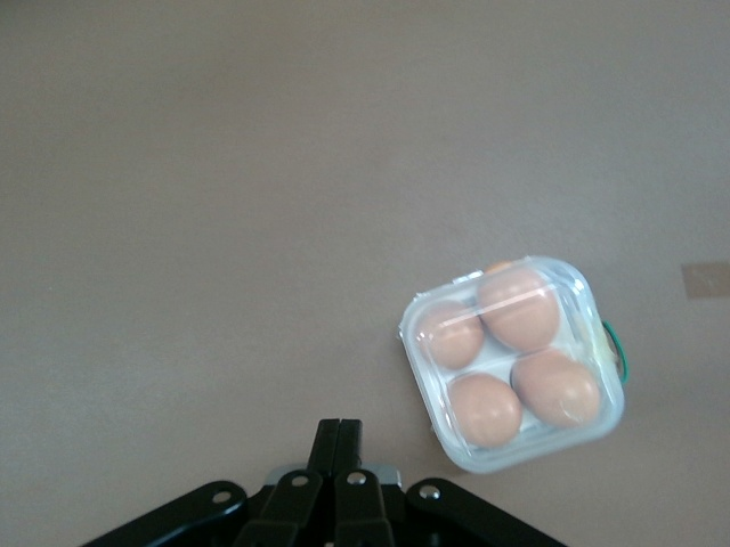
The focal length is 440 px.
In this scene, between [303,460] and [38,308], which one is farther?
[38,308]

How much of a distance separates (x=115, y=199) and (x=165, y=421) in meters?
0.178

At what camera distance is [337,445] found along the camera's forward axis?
140 mm

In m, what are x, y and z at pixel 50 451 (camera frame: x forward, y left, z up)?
(0.326, 0.237, -0.129)

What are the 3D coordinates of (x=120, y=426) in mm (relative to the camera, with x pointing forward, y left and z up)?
(322, 182, -109)

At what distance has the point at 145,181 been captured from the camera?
0.350m

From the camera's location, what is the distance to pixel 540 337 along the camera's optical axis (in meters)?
0.254

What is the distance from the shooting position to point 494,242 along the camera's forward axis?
0.307 m

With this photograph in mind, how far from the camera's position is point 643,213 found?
297 millimetres

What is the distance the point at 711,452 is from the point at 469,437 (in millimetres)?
155

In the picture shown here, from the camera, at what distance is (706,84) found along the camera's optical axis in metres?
0.304

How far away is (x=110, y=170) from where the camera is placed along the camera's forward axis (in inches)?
14.02

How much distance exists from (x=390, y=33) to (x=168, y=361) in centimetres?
30.2

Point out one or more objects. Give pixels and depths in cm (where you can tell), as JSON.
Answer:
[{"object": "box", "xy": [512, 361], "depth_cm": 25.9}, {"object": "green strand", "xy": [617, 348]}]

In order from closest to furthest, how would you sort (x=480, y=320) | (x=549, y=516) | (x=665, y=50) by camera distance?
(x=480, y=320), (x=549, y=516), (x=665, y=50)

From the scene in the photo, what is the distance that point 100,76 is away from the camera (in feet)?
1.217

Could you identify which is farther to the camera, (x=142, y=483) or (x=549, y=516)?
(x=142, y=483)

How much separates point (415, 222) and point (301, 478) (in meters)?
0.225
